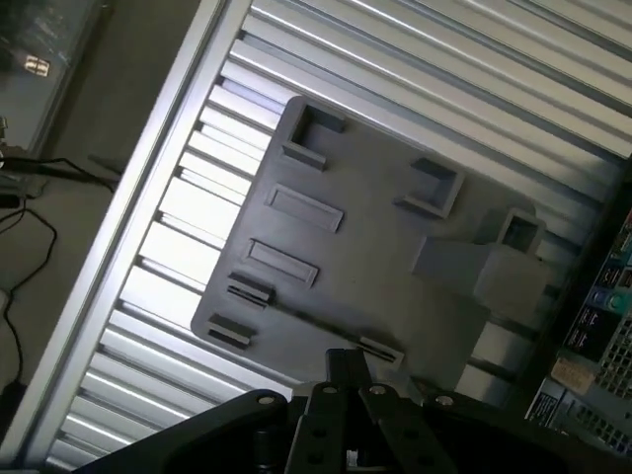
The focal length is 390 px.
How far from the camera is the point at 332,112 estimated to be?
0.880ft

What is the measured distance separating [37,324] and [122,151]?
0.614 m

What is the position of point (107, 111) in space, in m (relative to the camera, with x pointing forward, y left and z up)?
(1.148, 0.620, 0.389)

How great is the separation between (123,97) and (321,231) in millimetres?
1101

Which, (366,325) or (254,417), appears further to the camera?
(366,325)

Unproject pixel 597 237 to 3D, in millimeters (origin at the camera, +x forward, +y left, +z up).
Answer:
(301, -221, 3)

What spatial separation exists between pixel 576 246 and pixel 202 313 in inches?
12.25

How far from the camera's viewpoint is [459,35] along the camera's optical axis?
313mm

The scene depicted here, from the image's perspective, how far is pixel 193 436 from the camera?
3.25 inches

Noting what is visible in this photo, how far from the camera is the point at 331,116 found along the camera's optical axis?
0.892ft

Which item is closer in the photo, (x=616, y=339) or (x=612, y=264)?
(x=616, y=339)

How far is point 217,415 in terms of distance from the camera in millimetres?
92

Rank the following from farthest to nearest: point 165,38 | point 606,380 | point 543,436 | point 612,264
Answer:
point 165,38 > point 612,264 > point 606,380 > point 543,436

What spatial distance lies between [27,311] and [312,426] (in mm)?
1457

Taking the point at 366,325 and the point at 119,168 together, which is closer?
the point at 366,325

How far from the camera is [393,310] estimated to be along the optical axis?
12.22 inches

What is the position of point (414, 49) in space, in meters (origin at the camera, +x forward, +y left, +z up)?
(0.313, -0.080, 0.155)

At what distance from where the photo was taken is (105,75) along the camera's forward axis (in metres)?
1.143

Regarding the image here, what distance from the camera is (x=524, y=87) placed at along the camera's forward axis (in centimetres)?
31.4

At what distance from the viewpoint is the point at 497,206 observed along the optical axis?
1.014 ft

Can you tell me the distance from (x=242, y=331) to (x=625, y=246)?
11.56 inches

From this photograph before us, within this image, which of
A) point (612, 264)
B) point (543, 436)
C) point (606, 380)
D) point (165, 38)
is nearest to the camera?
point (543, 436)

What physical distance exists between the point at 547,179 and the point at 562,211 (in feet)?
0.097
